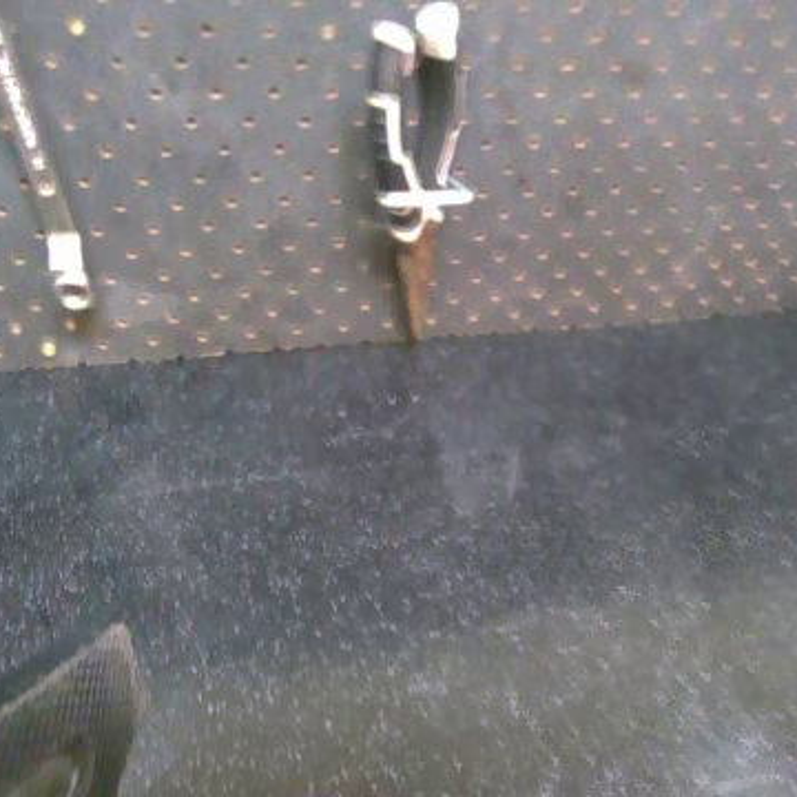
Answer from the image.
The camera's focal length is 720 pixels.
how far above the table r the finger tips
The tool tip's height over the table is 17.5 centimetres.

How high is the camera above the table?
The lens's height over the table is 26.6 centimetres.

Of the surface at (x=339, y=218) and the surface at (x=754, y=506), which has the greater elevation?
The one that's higher is the surface at (x=339, y=218).

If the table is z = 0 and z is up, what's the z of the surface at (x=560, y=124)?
Relative to the table, the height of the surface at (x=560, y=124) is 12.6 centimetres.

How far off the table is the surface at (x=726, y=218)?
Relative to the table, the height of the surface at (x=726, y=218) is 7.1 centimetres.

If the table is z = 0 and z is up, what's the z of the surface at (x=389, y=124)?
Relative to the table, the height of the surface at (x=389, y=124) is 14.4 centimetres.

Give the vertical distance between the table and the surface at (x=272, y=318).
The surface at (x=272, y=318) is 2.2 centimetres above the table.

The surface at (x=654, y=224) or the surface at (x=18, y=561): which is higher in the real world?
Of the surface at (x=654, y=224) and the surface at (x=18, y=561), the surface at (x=654, y=224) is higher.

